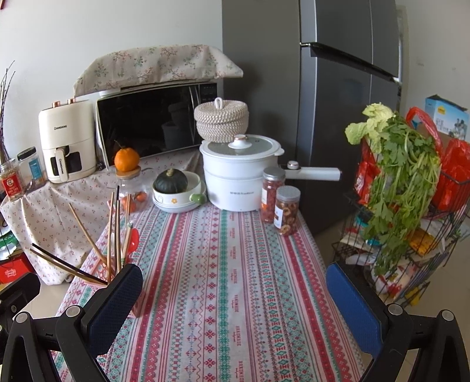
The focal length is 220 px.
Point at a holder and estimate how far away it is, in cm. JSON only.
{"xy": [101, 272], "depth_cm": 34.4}
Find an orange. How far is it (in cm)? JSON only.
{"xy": [127, 160], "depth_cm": 59.4}
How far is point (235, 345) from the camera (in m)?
0.305
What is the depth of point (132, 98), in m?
0.617
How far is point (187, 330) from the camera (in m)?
0.331
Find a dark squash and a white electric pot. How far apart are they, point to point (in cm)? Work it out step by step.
Dark squash: pixel (176, 191), depth: about 62.3 cm
White electric pot: pixel (239, 179), depth: about 57.8 cm
Difference across the image: about 18.7 cm
Depth difference = 62.3 - 57.8 = 4.5 cm
Straight-line distance = sqrt(difference across the image^2 + depth difference^2) = sqrt(18.7^2 + 4.5^2) = 19.2 cm
